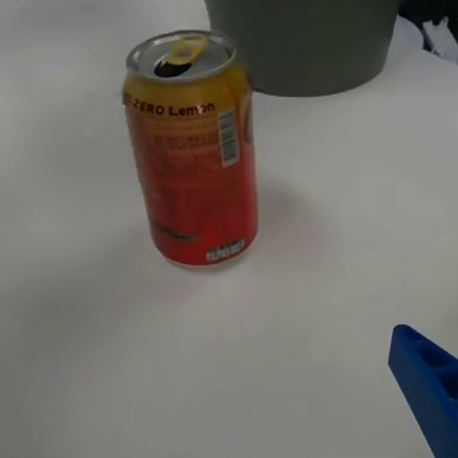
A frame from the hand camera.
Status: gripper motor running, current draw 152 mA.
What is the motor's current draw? The motor's current draw is 152 mA.
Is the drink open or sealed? The drink is open.
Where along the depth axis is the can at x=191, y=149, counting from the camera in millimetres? 265mm.
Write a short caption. A lemon soda can sits on a white table near a gray container.
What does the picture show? A red and yellow soda can stands on a white surface in front of a dark gray container, with part of a blue gripper at the lower right.
